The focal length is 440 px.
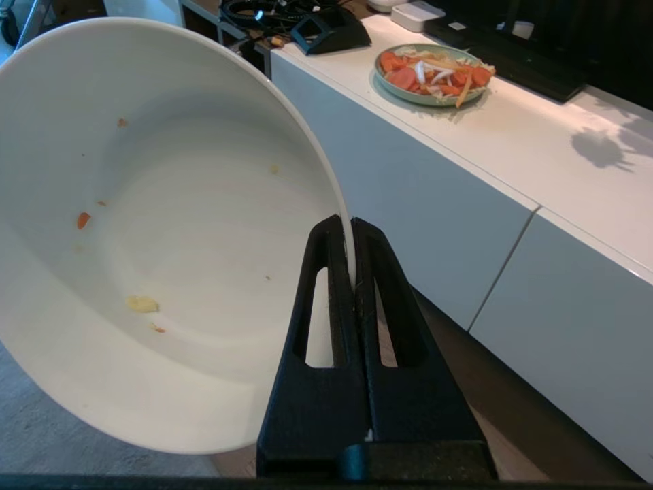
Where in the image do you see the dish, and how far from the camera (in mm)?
[146, 225], 170 mm

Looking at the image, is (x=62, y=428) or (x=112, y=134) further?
(x=62, y=428)

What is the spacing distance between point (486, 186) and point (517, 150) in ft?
0.336

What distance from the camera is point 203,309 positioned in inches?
6.99

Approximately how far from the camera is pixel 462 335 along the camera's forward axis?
909 millimetres

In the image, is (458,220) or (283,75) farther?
(283,75)

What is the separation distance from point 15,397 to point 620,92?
120.2cm

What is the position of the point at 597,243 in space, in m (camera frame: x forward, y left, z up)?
(0.540, -0.325, 0.001)

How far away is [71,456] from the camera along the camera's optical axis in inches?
27.90

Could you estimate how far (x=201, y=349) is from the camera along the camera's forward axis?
0.175 meters

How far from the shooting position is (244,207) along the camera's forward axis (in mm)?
166

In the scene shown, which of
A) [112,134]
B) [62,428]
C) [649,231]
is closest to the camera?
[112,134]

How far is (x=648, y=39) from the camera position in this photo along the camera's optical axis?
72.1cm

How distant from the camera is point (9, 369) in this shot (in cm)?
80.3

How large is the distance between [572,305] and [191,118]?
1.946 ft

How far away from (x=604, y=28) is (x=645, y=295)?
1.635 ft

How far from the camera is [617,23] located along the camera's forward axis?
73.9cm

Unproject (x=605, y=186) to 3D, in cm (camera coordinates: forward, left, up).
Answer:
(61.4, -38.0, 8.0)
